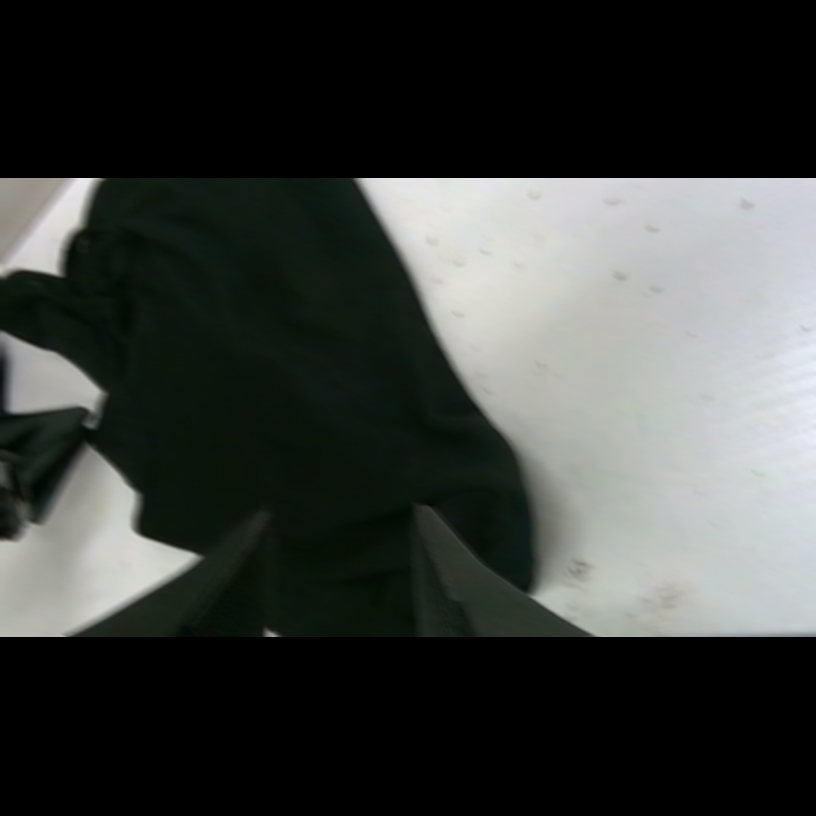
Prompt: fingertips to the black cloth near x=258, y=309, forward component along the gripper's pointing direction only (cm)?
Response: 21.3 centimeters

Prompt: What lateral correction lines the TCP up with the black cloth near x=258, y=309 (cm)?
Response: left 5.2 centimeters

